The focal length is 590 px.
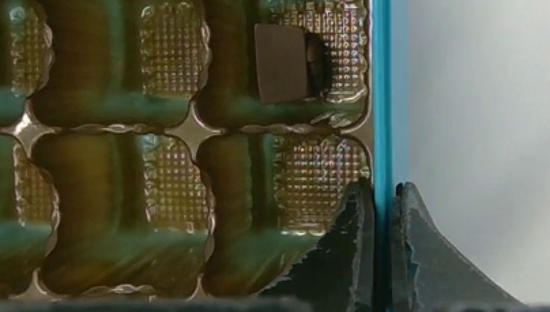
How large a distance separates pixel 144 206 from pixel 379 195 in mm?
108

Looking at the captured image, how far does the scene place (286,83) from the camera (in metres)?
0.19

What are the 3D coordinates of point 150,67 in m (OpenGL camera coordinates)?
(-0.040, 0.030, -0.208)

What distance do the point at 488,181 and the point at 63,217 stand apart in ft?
0.54

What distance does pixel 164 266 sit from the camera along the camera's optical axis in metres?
0.20

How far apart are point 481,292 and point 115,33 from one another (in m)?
0.16

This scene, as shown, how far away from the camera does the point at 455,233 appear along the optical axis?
245 millimetres

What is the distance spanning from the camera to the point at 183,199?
20.8cm

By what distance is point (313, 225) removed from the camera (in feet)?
0.68

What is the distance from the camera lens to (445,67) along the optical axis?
0.25 metres

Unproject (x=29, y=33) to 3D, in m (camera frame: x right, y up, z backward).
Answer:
(-0.078, 0.040, -0.208)

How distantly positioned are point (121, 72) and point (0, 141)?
0.04 meters

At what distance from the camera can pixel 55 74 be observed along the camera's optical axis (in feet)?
0.66

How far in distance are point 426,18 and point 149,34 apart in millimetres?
115

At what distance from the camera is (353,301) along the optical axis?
0.251 ft

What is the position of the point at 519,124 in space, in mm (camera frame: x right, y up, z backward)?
(109, 14, -247)

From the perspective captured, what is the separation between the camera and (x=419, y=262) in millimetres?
90
